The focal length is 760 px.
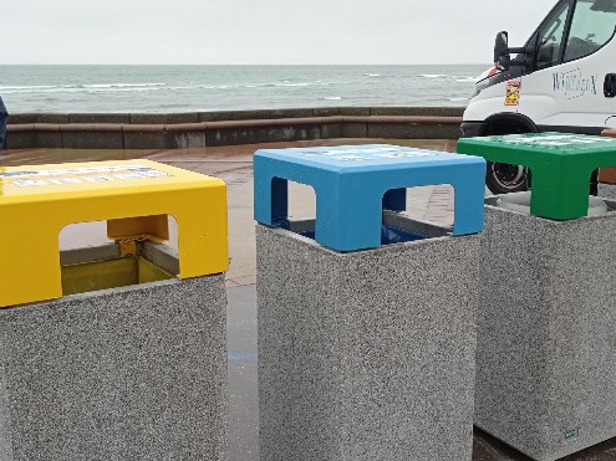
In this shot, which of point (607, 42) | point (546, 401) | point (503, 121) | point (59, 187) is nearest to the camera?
point (59, 187)

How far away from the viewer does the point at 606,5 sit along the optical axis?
742 centimetres

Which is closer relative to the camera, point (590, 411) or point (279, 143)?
point (590, 411)

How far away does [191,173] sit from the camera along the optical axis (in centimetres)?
211

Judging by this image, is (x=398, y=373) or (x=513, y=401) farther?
(x=513, y=401)

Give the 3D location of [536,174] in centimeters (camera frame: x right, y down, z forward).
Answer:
(80, -19, 261)

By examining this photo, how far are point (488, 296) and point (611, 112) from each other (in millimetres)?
5332

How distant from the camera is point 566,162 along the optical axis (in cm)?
249

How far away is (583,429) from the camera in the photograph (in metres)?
2.81

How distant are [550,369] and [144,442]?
1.48m

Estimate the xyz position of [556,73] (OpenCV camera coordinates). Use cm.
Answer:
(263, -166, 791)

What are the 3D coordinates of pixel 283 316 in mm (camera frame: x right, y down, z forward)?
(-77, 268, 2376)

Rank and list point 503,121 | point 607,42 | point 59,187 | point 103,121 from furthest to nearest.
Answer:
point 103,121 > point 503,121 > point 607,42 > point 59,187

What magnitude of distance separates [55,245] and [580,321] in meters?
1.86

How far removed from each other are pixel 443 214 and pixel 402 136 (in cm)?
827

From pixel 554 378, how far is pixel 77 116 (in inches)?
511

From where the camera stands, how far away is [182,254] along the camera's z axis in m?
1.90

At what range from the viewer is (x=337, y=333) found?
2.11 meters

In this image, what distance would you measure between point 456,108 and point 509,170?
800cm

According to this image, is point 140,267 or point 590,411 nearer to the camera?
point 140,267

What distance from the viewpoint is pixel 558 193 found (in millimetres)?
2532

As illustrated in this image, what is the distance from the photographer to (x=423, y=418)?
7.59ft

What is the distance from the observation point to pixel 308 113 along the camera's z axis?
15565 mm
